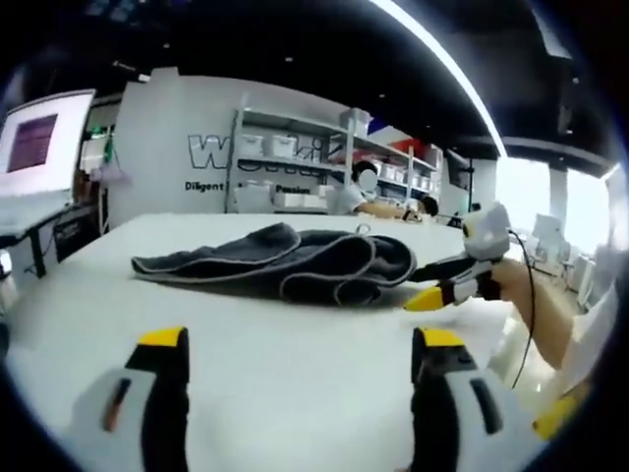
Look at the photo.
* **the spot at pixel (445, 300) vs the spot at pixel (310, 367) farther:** the spot at pixel (445, 300)
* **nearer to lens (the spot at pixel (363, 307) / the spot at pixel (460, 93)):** the spot at pixel (363, 307)
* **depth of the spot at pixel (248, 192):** 160 centimetres
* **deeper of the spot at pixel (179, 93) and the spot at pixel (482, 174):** the spot at pixel (482, 174)
